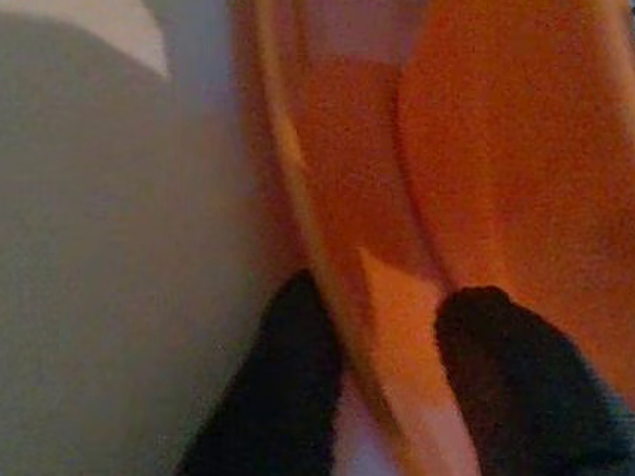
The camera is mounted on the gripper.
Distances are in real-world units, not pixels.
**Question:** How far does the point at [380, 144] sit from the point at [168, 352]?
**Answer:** 2.8 inches

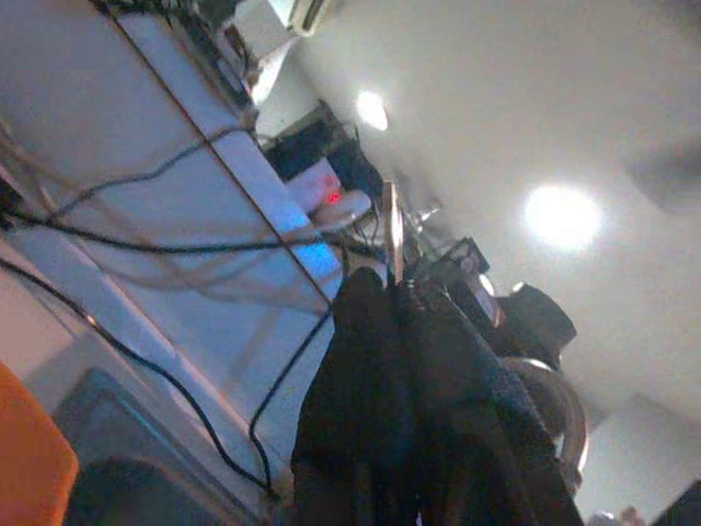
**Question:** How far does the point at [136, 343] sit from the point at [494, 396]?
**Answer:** 18.2 inches

